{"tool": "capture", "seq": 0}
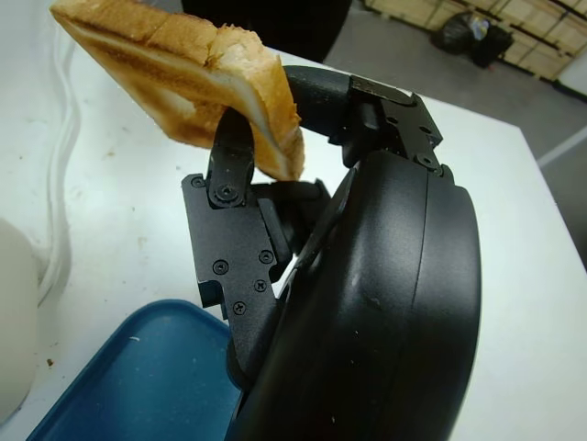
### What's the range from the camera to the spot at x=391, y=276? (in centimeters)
~5.6 cm

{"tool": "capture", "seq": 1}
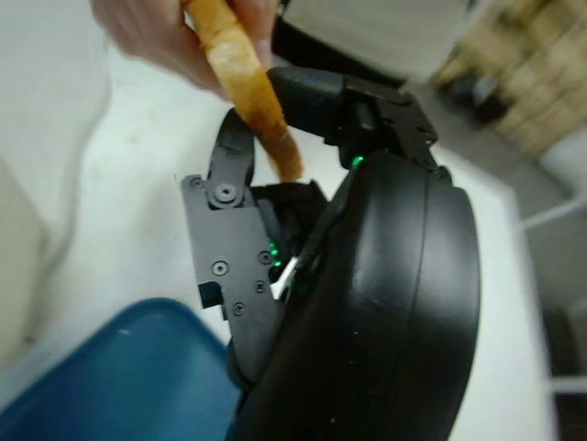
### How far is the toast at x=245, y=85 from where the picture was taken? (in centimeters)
~9.3 cm

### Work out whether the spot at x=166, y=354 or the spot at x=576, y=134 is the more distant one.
The spot at x=576, y=134

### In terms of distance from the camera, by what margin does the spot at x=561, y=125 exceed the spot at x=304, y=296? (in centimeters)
~254.6 cm

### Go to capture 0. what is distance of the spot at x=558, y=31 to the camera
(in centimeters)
~229.6 cm

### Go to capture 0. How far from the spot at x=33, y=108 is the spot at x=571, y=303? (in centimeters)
~63.1 cm

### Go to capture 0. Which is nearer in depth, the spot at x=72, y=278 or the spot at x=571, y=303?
The spot at x=72, y=278

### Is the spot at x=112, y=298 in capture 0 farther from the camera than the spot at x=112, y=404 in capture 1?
Yes

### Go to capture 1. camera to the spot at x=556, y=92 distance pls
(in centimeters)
~241.1 cm

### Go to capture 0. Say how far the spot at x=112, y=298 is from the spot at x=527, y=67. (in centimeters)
~377.9 cm

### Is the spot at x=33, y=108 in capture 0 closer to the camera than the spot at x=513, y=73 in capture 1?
Yes

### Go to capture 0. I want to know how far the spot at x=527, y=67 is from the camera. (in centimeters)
~262.2 cm

